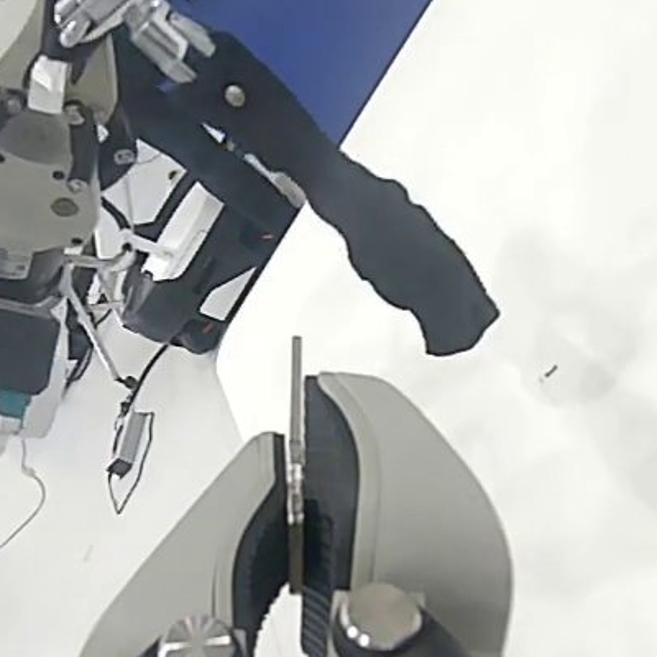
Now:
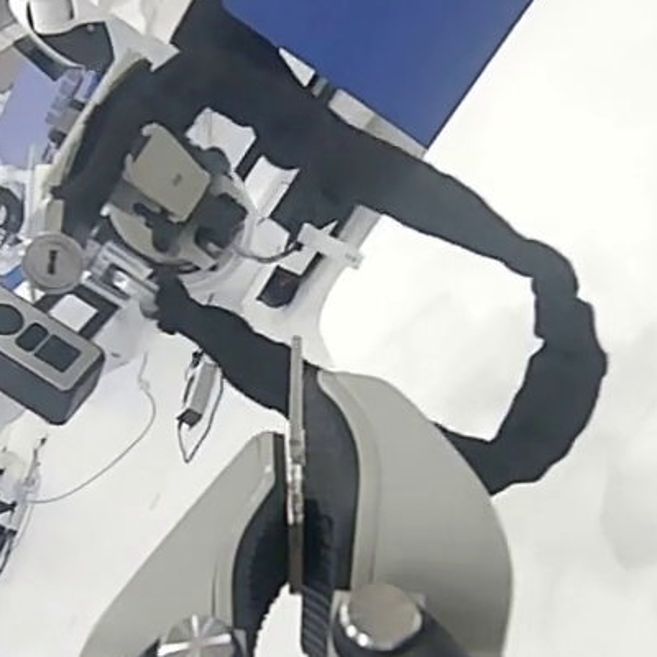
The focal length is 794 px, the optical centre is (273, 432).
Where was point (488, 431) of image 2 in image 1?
hidden
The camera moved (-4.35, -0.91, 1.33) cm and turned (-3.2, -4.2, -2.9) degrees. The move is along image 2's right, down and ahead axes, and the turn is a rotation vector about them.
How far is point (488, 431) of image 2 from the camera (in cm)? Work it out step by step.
In image 1: hidden, so can't triangulate
Estimated depth ≈ 50.8 cm
